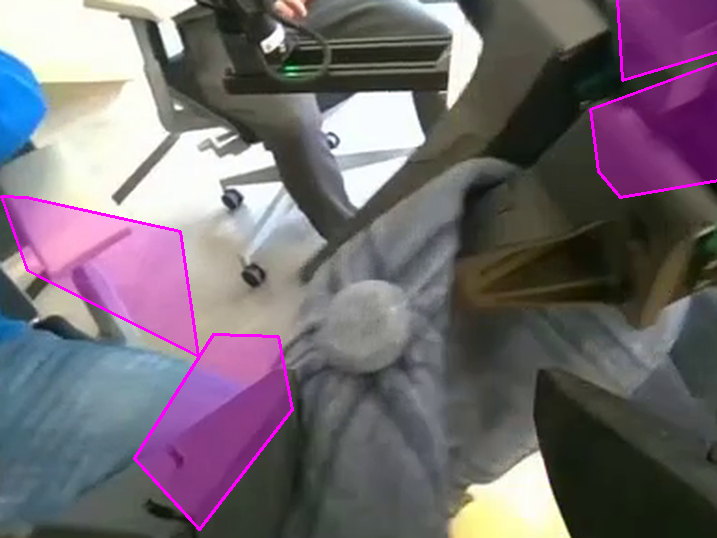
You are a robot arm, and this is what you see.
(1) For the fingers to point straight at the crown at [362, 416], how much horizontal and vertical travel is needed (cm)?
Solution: 1.1 centimetres left, then 0.1 centimetres down
